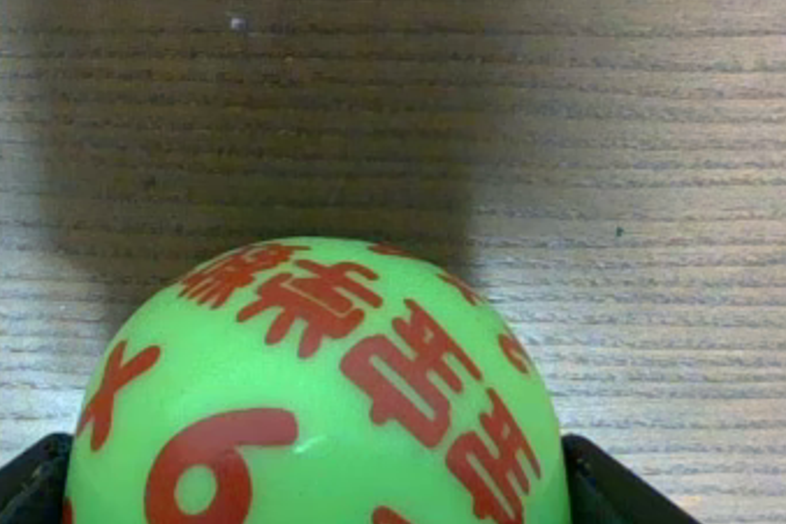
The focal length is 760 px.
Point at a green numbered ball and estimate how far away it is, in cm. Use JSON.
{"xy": [316, 478], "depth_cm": 7.0}
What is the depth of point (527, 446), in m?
0.080
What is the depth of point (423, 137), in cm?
12.3
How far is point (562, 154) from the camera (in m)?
0.125
